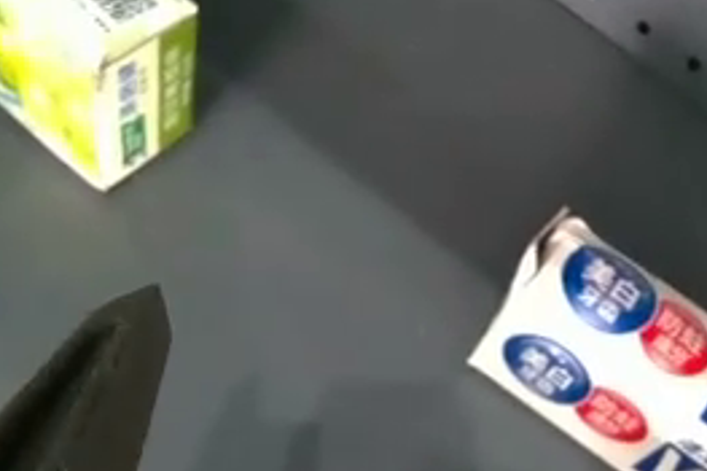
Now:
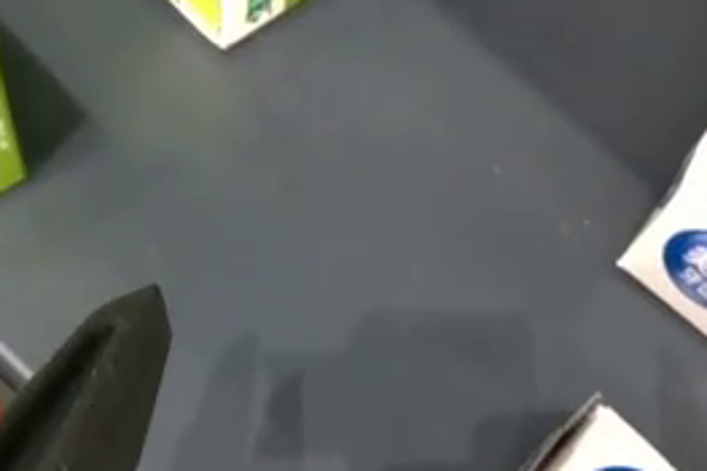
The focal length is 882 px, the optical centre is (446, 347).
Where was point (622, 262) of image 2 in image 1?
[472, 360]
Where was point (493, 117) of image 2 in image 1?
[354, 235]
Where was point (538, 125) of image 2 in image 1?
[396, 239]
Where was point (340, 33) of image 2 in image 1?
[211, 168]
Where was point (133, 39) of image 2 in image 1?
[18, 185]
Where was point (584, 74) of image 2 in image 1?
[437, 190]
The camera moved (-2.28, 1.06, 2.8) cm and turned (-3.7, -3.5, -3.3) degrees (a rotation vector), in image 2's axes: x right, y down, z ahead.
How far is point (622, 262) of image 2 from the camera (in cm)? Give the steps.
In image 1: (472, 360)
Lens distortion: small
Corrected for the turn = (472, 360) rotated by (3.7, 3.5, 3.3) degrees = (527, 306)
Shift in x = 527 - 622 = -95 px
Pixels from centre = 527 - 446 = 81 px
Depth = (focal length · move right - pixels from centre · move ahead) / shift = (882 · (-2.28) - 81 · 2.8) / (-95) = (-2010.96 - 226.8) / (-95) = -2237.76 / (-95) = 23.6 cm
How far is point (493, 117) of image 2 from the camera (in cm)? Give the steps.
In image 1: (354, 235)
Lens distortion: small
Corrected for the turn = (354, 235) rotated by (3.7, 3.5, 3.3) degrees = (416, 174)
Shift in x = 416 - 493 = -77 px
Pixels from centre = 416 - 446 = -30 px
Depth = (focal length · move right - pixels from centre · move ahead) / shift = (882 · (-2.28) - (-30) · 2.8) / (-77) = (-2010.96 - (-84)) / (-77) = -1926.96 / (-77) = 25.0 cm
